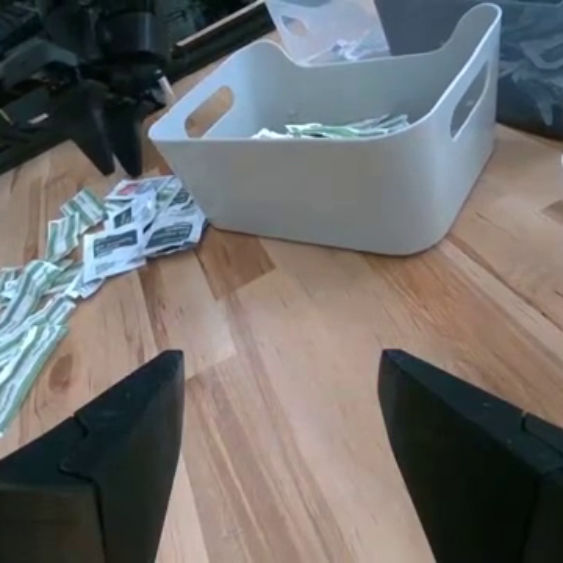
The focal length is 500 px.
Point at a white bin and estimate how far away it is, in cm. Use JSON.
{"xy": [362, 194], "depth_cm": 25.8}
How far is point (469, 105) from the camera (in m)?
0.29
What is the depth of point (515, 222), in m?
0.27
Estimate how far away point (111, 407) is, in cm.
7.6
